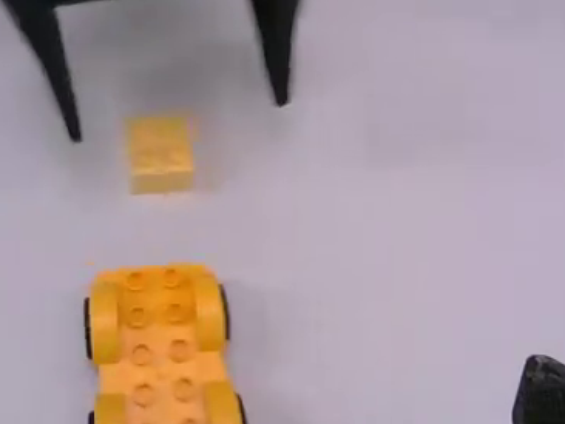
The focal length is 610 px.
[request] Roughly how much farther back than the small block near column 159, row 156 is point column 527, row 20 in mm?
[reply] ~130 mm
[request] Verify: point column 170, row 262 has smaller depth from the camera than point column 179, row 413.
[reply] No
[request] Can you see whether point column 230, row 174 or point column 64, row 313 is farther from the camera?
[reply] Point column 230, row 174
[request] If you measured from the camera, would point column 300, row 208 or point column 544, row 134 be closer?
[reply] Point column 300, row 208
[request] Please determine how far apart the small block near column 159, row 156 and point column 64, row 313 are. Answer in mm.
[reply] ~87 mm
